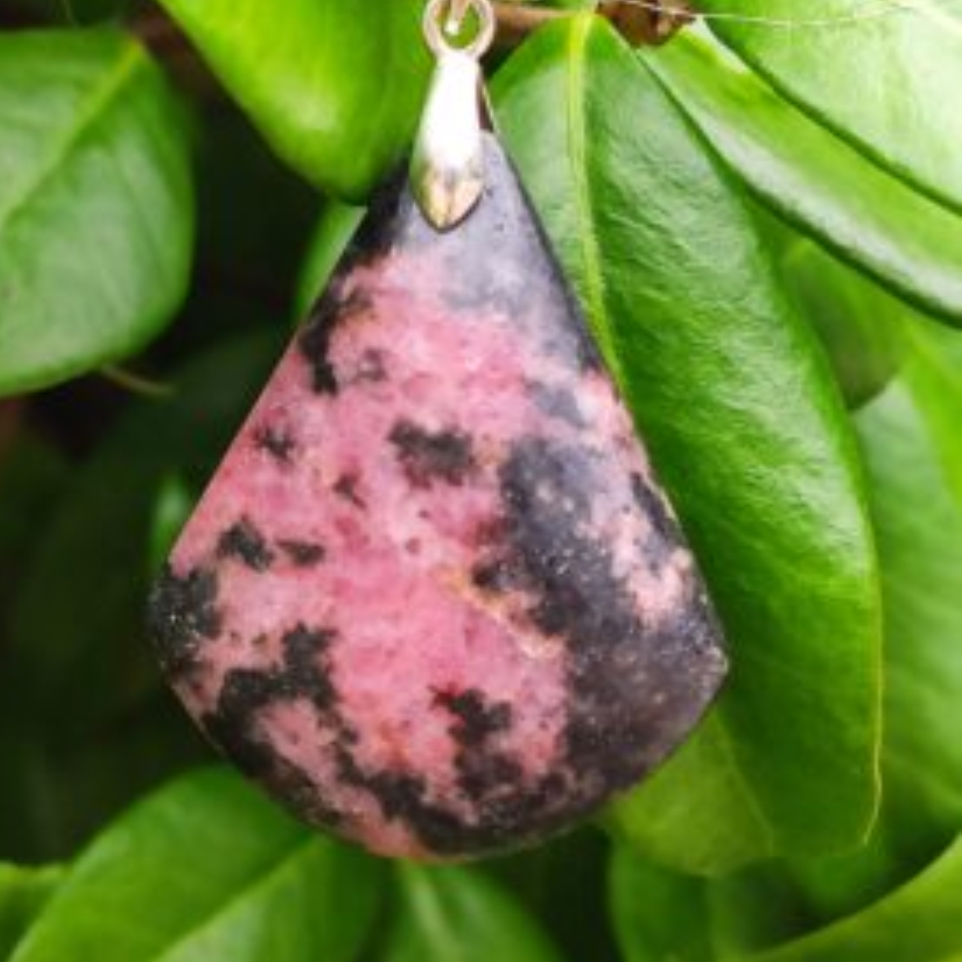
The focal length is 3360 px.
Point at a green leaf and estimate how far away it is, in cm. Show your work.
Location: (718, 446)
Edges: (592, 19), (823, 851)
Size in pixels = √((823 − 592)² + (851 − 19)²) = 863 px
Real size ≈ 5.0 cm
Distance from the camera = focal length × real size / size in pixels = 3360 × 5.0 / 863 = 19.5 cm
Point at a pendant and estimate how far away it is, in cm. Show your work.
Location: (439, 547)
Edges: (439, 855), (446, 78)
Size in pixels = √((446 − 439)² + (855 − 78)²) = 777 px
Real size ≈ 4.2 cm
Distance from the camera = focal length × real size / size in pixels = 3360 × 4.2 / 777 = 18.2 cm
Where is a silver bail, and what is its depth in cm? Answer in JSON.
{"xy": [453, 117], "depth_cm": 18.0}
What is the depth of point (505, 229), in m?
0.180
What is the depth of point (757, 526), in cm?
19.4
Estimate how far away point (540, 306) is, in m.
0.181
